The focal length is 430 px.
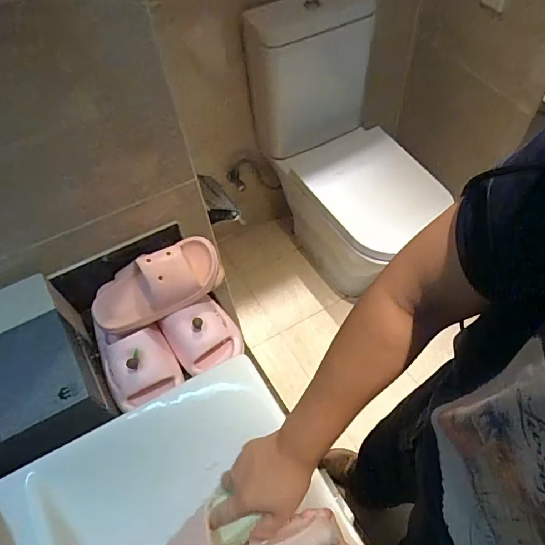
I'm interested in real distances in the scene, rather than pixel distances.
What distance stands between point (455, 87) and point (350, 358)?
1.086m

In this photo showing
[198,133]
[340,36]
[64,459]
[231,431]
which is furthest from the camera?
[198,133]

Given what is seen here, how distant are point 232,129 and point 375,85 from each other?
1.759ft

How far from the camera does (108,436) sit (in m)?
0.571

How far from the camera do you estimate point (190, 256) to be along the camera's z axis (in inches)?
27.61

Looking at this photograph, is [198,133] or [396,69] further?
[396,69]

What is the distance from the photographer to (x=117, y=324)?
0.690m

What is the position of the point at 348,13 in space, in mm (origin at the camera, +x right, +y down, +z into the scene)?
(202, -649, 1189)

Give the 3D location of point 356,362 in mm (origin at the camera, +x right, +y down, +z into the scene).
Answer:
(82, 87, 397)

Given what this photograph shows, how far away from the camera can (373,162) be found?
1302 millimetres

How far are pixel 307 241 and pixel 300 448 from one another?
119.9 centimetres

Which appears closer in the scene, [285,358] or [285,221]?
[285,358]

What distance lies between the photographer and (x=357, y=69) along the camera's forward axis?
4.639ft

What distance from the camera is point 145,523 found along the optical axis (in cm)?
55.3

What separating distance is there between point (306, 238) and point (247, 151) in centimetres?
35.1

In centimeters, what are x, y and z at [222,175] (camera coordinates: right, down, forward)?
(-15.7, -31.0, 150.8)

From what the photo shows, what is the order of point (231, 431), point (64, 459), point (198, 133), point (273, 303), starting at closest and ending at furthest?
point (64, 459) → point (231, 431) → point (198, 133) → point (273, 303)

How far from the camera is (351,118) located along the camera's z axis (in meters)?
1.592

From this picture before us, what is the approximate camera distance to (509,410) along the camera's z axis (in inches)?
9.73

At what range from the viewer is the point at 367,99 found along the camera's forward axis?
5.203ft

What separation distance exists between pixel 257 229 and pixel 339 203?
1.620 ft

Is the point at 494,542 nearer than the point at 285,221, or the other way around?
the point at 494,542

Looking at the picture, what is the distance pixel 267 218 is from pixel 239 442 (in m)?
1.103
